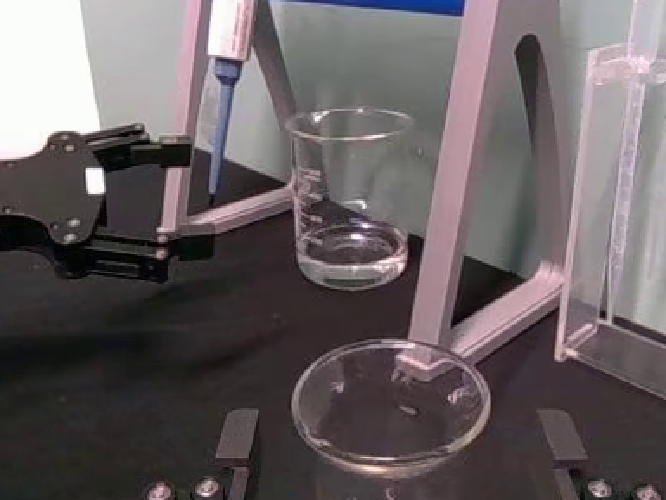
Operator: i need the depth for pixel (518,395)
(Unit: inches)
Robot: 15.1 in
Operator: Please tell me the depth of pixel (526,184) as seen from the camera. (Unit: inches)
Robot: 19.1 in
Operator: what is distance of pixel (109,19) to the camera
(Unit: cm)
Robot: 93.3 cm
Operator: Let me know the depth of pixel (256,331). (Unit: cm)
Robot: 45.5 cm
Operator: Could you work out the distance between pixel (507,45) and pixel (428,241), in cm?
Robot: 11.3 cm
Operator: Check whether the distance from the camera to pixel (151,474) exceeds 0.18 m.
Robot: yes
